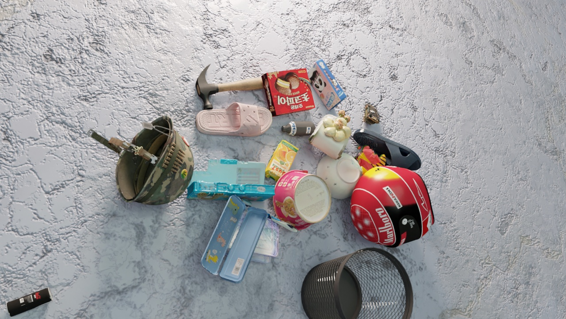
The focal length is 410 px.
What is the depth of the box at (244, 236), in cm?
101.9
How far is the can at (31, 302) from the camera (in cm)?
87.2
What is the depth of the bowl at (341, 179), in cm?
128.6
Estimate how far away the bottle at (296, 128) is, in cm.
128.6
